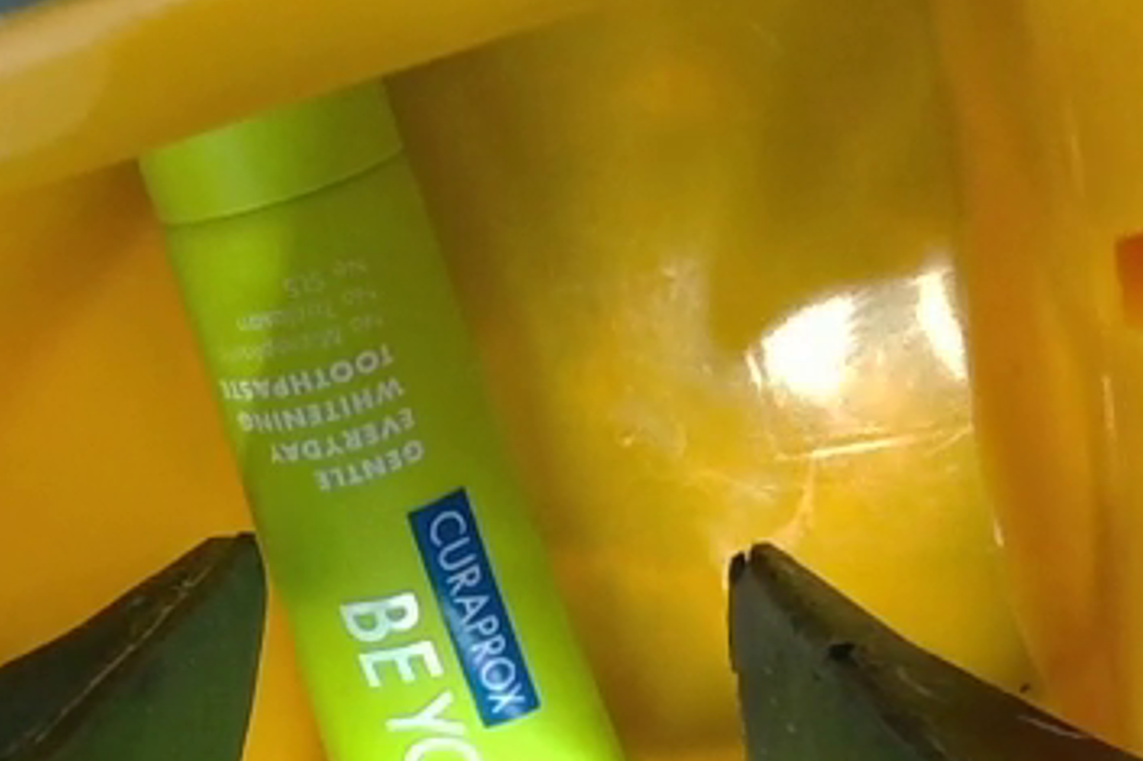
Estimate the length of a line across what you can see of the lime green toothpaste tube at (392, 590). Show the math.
Physical span ≈ 3.0 cm
Edges: (294, 625), (536, 541)
Span in pixels = √((536 − 294)² + (625 − 541)²) = 256 px
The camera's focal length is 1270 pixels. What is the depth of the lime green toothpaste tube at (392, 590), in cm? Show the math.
Depth = focal length × physical span / span in pixels = 1270 × 3.0 / 256 = 14.9 cm
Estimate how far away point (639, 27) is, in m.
0.146
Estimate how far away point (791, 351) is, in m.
0.166
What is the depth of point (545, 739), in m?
0.155
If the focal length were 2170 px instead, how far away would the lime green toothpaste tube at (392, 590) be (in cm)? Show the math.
Depth = focal length × physical span / span in pixels = 2170 × 3.0 / 256 = 25.4 cm
